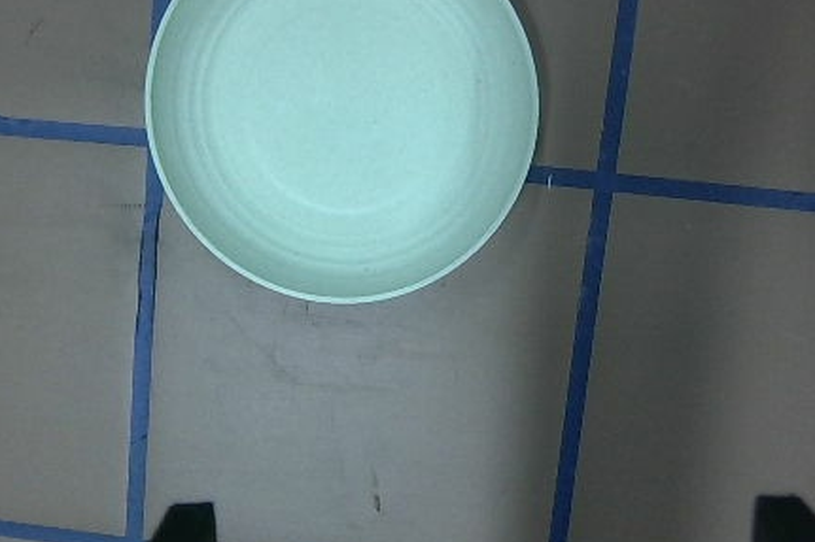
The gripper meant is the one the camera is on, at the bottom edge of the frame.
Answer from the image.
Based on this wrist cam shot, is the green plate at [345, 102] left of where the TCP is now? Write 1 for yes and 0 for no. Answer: 1
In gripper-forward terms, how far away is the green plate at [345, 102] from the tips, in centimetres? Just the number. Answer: 30.9
